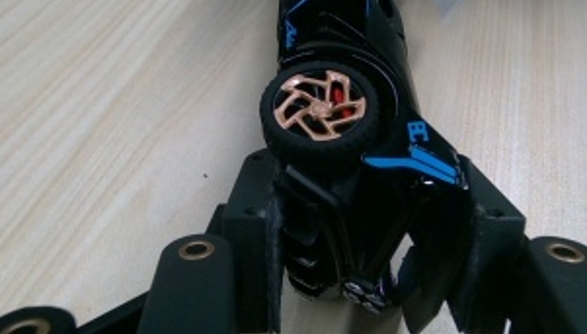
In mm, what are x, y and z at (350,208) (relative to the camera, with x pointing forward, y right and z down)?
(83, 11, 8)

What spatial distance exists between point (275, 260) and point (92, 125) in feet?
0.371

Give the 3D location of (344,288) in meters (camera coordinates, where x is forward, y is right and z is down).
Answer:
(0.089, 0.011, 0.025)

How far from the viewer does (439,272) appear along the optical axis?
7.9 centimetres

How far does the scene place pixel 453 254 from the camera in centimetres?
7.6

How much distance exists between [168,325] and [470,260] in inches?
1.95

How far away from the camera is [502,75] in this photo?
16.9 cm

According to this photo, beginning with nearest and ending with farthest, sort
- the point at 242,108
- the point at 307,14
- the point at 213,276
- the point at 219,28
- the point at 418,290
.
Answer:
the point at 213,276 → the point at 418,290 → the point at 307,14 → the point at 242,108 → the point at 219,28

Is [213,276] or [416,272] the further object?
[416,272]

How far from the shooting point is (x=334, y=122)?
0.086m

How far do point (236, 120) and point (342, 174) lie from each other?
83 millimetres

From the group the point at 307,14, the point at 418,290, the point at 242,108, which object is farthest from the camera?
the point at 242,108

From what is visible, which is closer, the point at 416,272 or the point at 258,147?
the point at 416,272

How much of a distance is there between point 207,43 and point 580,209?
0.156m

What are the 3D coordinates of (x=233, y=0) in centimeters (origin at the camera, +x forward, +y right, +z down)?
(20.0, -2.8, -7.9)

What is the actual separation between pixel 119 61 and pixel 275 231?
5.21 inches

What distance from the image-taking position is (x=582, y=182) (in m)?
0.141

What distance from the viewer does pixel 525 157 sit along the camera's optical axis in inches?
5.79

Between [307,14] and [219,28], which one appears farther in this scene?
[219,28]

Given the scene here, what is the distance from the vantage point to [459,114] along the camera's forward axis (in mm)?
159

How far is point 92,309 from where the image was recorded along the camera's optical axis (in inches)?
4.88

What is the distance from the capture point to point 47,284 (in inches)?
5.05

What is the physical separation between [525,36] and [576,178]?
0.075 m
